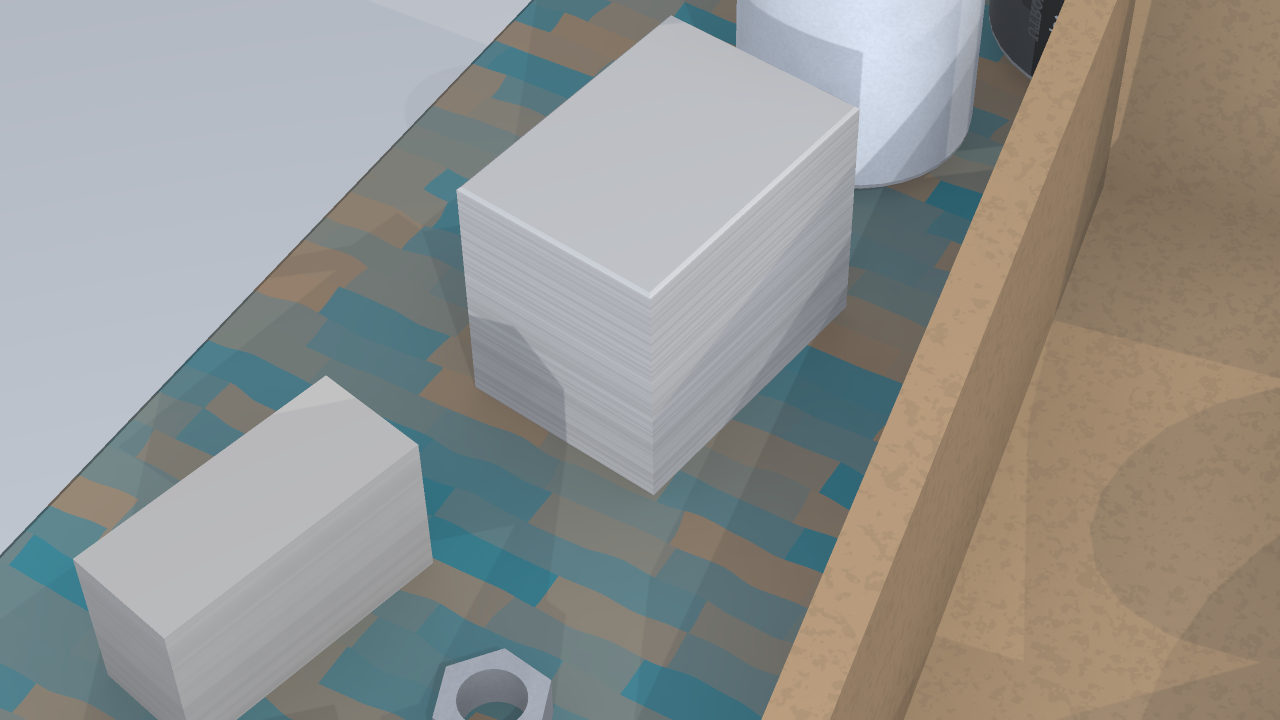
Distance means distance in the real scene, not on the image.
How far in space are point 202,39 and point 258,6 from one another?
50 mm

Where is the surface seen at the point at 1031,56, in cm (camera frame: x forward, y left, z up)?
(54.5, -8.8, 6.8)

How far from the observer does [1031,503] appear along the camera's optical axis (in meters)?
0.47

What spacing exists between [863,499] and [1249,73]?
0.547 ft

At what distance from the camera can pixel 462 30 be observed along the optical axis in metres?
1.68

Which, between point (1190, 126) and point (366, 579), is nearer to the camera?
point (366, 579)

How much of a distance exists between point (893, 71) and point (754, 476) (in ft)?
0.30

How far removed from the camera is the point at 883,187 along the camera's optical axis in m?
0.53

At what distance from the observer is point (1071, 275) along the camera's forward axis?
50.8 cm

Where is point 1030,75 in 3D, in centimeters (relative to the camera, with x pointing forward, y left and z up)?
(54.8, -8.9, 6.5)

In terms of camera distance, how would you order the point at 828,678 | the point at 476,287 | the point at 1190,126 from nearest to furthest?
the point at 828,678 < the point at 476,287 < the point at 1190,126

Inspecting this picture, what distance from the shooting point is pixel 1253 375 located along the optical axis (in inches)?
19.21

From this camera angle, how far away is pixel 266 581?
42.3cm

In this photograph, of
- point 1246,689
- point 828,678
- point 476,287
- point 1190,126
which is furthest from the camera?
point 1190,126

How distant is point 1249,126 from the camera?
0.50 meters

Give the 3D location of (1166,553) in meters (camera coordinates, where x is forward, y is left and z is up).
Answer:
(0.458, -0.100, -0.037)

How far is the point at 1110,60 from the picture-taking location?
0.47 metres

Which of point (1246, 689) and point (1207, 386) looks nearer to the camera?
point (1246, 689)

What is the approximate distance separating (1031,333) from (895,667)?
0.09m

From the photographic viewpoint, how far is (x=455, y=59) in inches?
65.35

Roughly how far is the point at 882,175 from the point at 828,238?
4.6 centimetres

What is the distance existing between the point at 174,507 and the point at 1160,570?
183 millimetres
